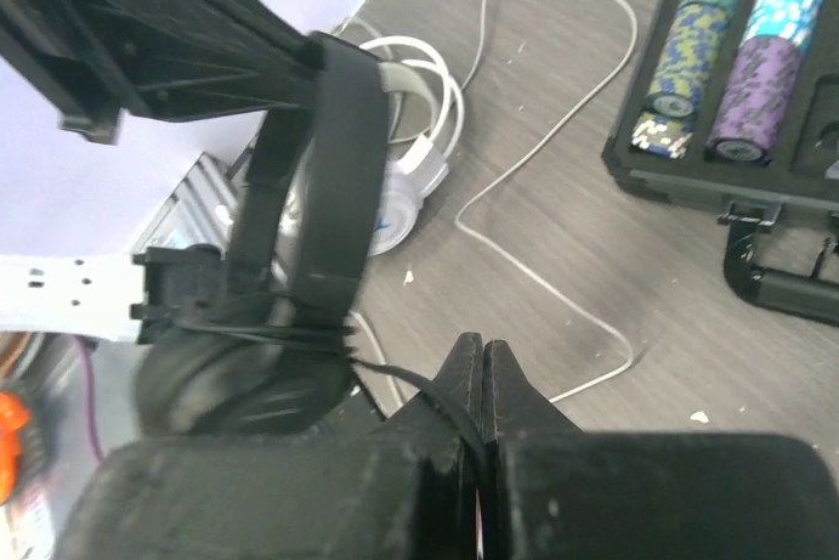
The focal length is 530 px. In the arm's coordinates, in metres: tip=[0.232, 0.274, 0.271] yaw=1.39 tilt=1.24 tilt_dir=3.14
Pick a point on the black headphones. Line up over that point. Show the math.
Black headphones: pixel (222, 382)
Spot straight below the gripper: (655, 416)
Gap right in the picture: about -0.083 m
Gap up in the picture: about -0.007 m (measured parallel to the ground, though from here the point appears above the landing spot)
Picture right, in the arm's axes = (cos(yaw), sin(yaw)) = (cos(1.39), sin(1.39)) = (0.180, 0.984)
Picture up, in the arm's axes = (-sin(yaw), cos(yaw)) = (-0.984, 0.180)
Move = gap right * picture right + gap up * picture up = -0.083 * (0.180, 0.984) + (-0.007) * (-0.984, 0.180) = (-0.008, -0.083) m
Target = tip + move = (0.232, 0.274) + (-0.008, -0.083) = (0.224, 0.191) m
Length of the move = sqrt((-0.008)^2 + (-0.083)^2) = 0.083 m
Lined up to begin with (within 0.02 m)? 0.083 >= 0.02, so no
